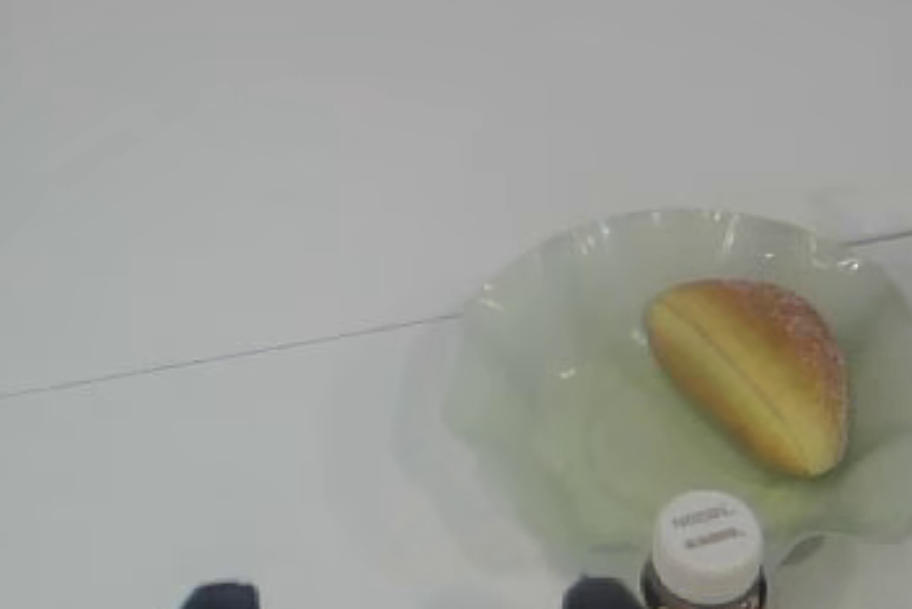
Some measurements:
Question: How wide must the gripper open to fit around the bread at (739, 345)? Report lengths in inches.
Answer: Best guess: 2.5 inches.

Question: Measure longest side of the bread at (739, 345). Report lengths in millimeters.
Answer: It's 102 millimeters long.

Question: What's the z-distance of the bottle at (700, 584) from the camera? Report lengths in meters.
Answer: About 0.374 meters from the camera.

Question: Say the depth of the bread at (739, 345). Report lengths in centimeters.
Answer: Roughly 56.6 centimeters from the viewpoint.

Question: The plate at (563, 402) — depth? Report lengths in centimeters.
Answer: Looks like 62.0 centimeters.

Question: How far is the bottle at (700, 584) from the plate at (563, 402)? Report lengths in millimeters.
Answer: I get 250 millimeters.

